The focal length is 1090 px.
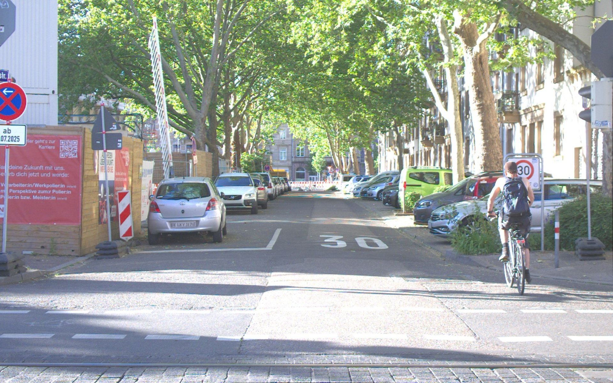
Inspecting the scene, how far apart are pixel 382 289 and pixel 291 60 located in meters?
53.7

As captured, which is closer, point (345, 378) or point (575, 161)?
point (345, 378)

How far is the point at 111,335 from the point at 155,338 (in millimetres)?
545

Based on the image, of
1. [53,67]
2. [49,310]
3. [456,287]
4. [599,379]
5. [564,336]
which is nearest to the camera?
[599,379]

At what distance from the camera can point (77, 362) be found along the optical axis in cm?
948

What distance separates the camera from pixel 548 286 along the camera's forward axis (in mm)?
16188

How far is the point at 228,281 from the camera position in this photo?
1648cm

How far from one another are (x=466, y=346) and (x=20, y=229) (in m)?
12.9

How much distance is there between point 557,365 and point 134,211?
1628cm

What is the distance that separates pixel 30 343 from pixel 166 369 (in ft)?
6.87

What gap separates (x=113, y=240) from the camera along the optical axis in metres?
23.9

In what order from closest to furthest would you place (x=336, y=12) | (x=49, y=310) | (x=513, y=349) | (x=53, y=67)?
(x=513, y=349)
(x=49, y=310)
(x=53, y=67)
(x=336, y=12)

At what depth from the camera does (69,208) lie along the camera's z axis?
21.3 m

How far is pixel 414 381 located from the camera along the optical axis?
339 inches

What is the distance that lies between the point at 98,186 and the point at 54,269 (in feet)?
12.2

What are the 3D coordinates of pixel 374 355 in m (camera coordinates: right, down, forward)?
(0.64, 1.51, 9.90)

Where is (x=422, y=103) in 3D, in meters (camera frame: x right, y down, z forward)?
(6.82, -4.84, 63.36)

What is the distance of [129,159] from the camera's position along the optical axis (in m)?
25.5

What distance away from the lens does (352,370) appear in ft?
30.0

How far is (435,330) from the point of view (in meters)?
11.4

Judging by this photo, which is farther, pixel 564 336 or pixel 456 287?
pixel 456 287

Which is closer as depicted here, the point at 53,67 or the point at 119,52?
the point at 53,67

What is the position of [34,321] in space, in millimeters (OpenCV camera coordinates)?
(-2953, 1462, 11988)
